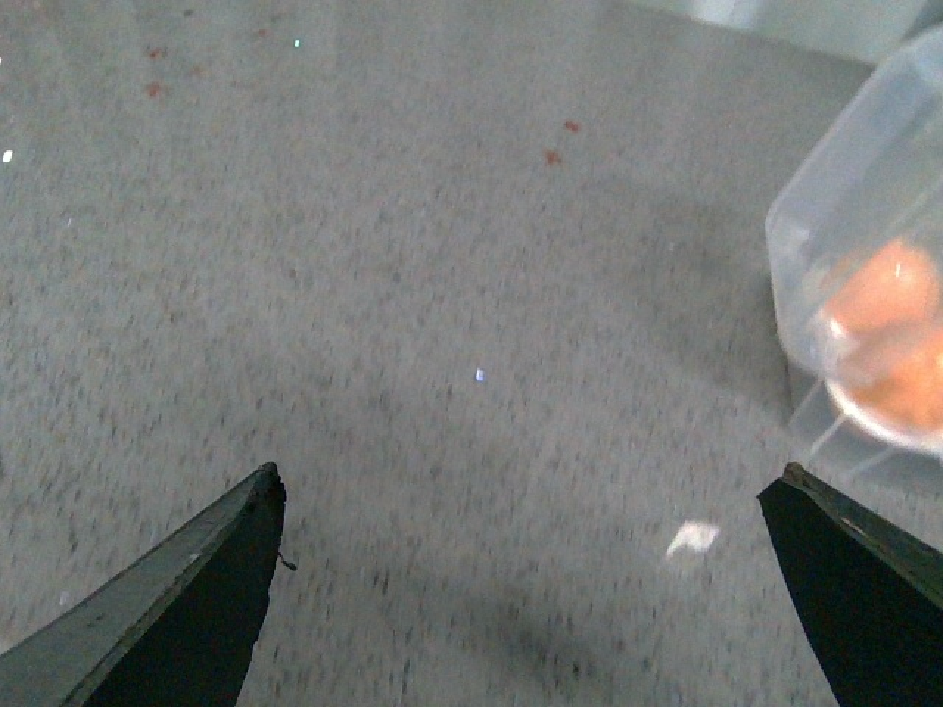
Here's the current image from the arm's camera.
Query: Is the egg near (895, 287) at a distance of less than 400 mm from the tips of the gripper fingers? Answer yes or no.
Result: Yes.
